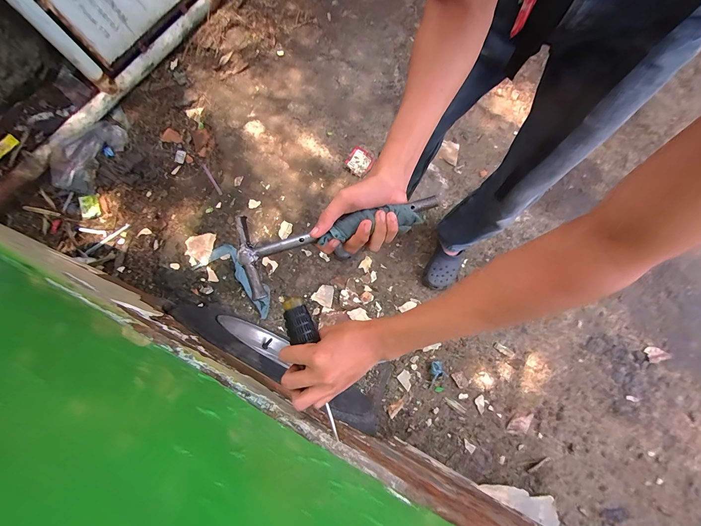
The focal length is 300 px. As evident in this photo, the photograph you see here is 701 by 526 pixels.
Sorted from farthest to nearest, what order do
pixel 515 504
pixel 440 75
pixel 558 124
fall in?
1. pixel 515 504
2. pixel 558 124
3. pixel 440 75

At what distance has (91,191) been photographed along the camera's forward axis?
1.062 m

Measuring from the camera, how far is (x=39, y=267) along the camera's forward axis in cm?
40.4

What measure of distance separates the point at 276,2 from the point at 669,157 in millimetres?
1572

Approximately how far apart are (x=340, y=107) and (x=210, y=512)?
152.6cm

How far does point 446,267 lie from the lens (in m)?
1.004

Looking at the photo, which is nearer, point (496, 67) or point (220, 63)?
point (496, 67)

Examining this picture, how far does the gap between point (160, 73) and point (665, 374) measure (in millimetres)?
2062

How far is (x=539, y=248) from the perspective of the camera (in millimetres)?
279

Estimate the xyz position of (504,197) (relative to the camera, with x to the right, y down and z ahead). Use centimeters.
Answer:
(30.8, -13.1, 60.3)

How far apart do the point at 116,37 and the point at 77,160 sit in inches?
17.43

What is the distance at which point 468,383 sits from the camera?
95.9 cm

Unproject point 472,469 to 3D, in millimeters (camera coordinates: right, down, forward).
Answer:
(369, 622, 904)

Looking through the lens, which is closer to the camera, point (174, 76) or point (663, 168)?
point (663, 168)

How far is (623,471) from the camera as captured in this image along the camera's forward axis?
34.64 inches

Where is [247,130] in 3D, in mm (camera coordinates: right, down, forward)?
(-386, -498, 1125)

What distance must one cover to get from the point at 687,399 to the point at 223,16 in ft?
7.019

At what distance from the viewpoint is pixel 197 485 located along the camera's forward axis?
106.7 cm

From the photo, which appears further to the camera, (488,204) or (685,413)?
(685,413)

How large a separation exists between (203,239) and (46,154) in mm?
599

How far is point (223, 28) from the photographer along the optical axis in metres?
1.222

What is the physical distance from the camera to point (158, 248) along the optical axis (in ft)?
3.390

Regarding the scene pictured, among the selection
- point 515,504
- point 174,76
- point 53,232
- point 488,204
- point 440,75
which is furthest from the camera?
point 174,76
